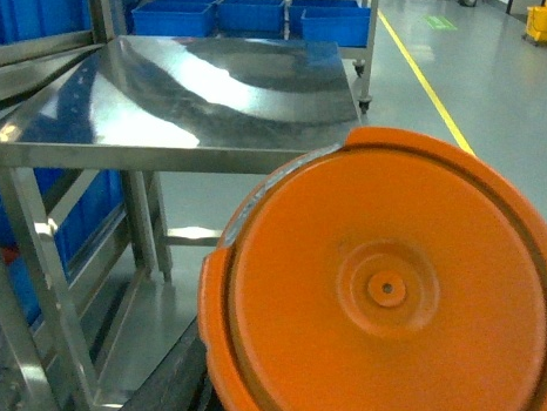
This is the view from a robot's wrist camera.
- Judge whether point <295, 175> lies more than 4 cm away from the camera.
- yes
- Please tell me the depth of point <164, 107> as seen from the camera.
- around 77.7 cm
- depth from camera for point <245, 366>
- around 6.4 cm
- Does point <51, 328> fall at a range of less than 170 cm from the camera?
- yes
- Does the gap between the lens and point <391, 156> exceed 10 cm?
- no
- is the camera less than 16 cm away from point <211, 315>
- yes
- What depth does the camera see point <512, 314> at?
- around 6.4 cm
